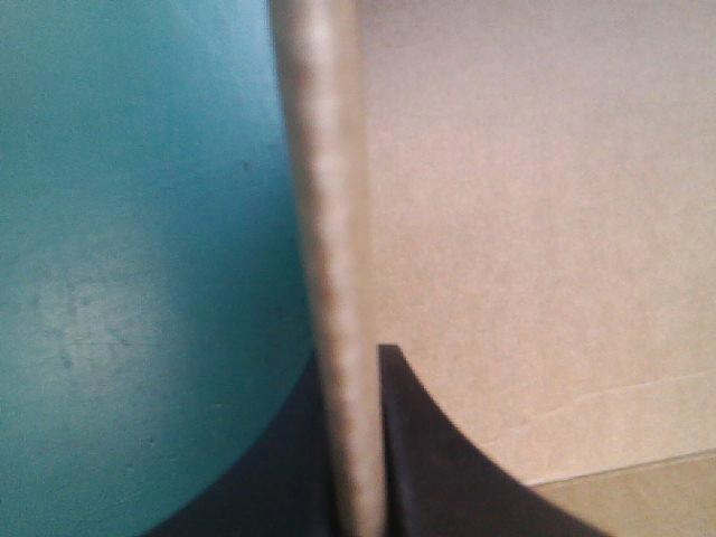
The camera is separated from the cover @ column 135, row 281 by 21.1 centimetres.
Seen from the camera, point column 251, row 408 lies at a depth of 22.3 centimetres.
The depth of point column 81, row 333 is 21.3 centimetres.
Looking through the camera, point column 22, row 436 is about 21.6 centimetres away.
